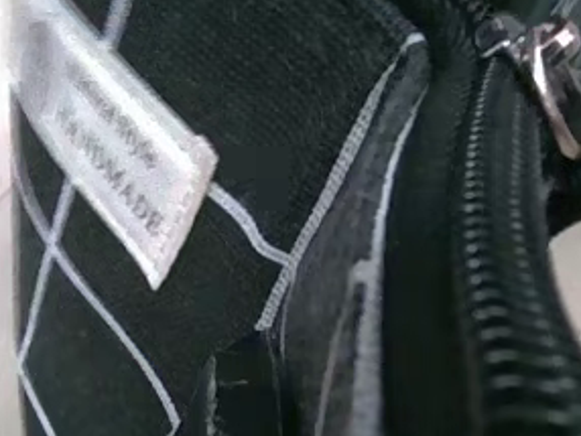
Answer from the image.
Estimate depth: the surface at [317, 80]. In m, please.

I'd say 0.090 meters.

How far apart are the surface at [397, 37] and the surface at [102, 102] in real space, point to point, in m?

It's about 0.057 meters.

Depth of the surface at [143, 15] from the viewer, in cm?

11.5 centimeters from the camera.

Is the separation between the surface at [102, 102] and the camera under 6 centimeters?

no

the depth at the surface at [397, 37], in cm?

About 8.4 centimeters from the camera.

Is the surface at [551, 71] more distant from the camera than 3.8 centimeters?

yes

